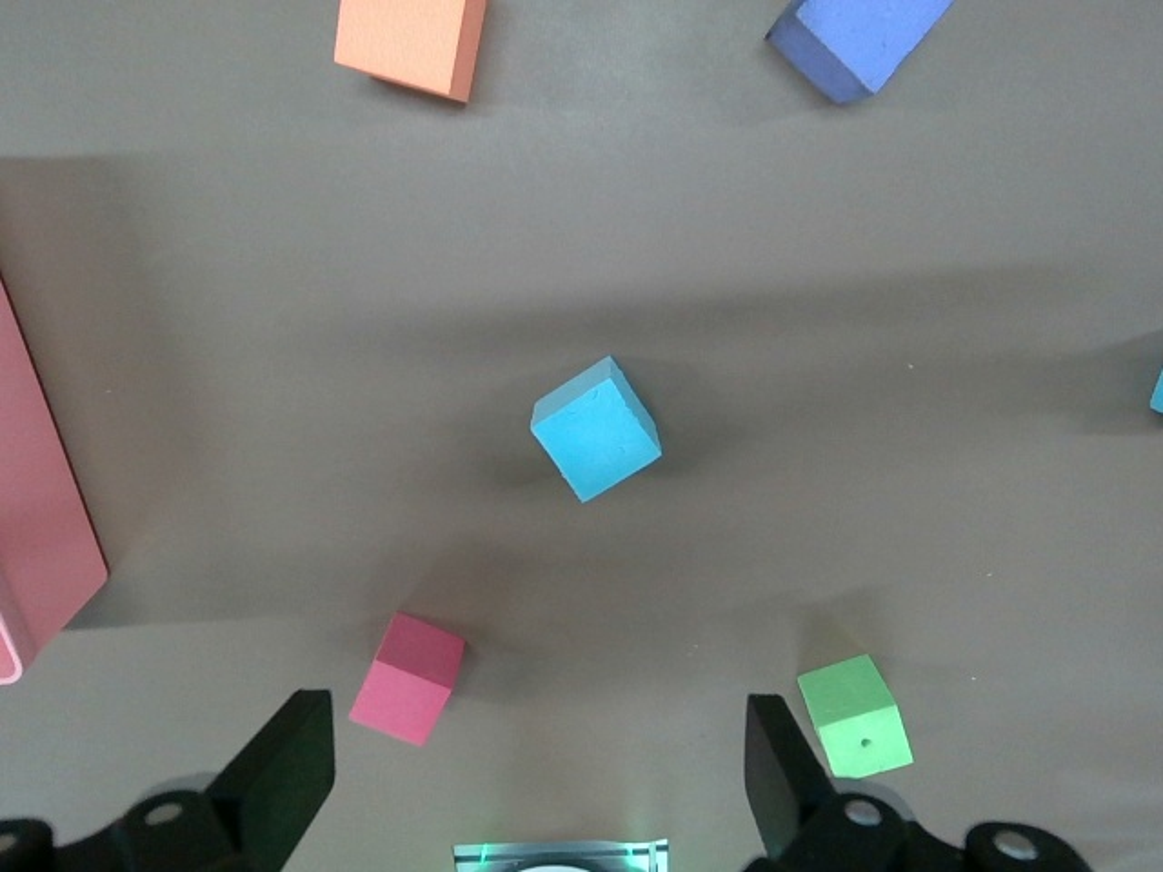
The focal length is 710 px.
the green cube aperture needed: 6 cm
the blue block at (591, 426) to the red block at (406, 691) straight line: 24 cm
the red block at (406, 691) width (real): 6 cm
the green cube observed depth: 52 cm
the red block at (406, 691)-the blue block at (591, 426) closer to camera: the blue block
